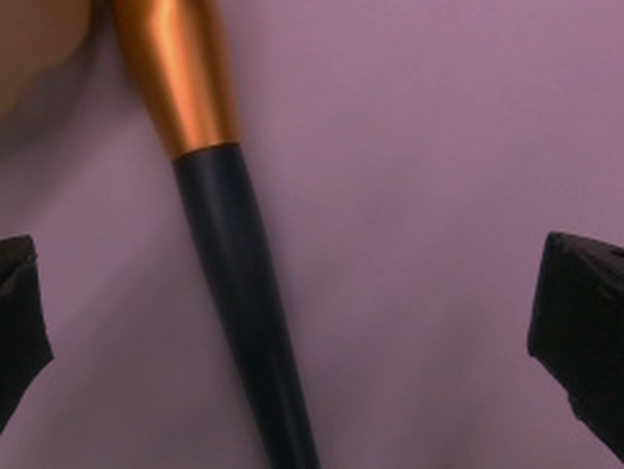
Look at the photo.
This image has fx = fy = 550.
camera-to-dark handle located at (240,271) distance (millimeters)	123
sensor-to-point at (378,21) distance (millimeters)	149
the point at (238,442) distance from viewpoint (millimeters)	134
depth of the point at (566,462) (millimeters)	148
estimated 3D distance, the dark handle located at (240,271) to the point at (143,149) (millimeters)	42
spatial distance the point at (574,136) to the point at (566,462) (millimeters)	83
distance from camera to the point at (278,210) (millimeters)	140
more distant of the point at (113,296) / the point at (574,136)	point at (574,136)
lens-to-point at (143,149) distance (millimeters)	136
